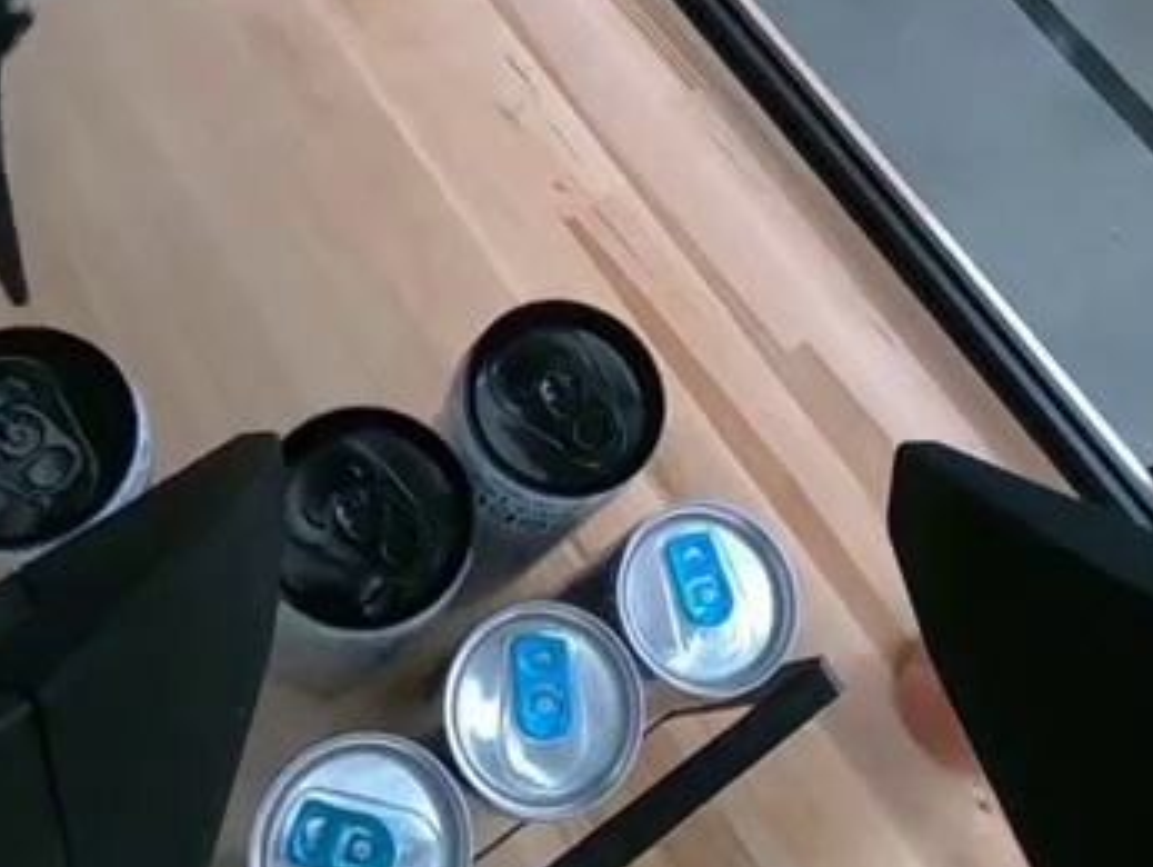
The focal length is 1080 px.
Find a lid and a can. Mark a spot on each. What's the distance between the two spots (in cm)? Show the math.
Lid: at (541, 698), depth ≈ 27.0 cm
Can: at (364, 815), depth ≈ 25.3 cm
Difference across the image ≈ 4.7 cm
Depth difference = 27.0 - 25.3 = 1.7 cm
Straight-line distance = √(difference across the image² + depth difference²) = √(4.7² + 1.7²) = 5.0 cm
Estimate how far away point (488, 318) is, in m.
0.507
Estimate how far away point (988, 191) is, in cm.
173.2
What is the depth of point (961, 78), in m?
1.823
